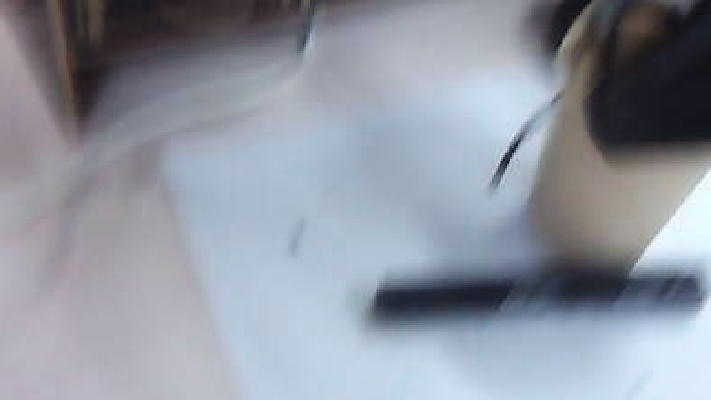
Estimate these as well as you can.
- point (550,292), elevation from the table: 1.7 cm
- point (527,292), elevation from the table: 1.6 cm
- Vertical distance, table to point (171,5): 6.5 cm
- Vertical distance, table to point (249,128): 0.0 cm
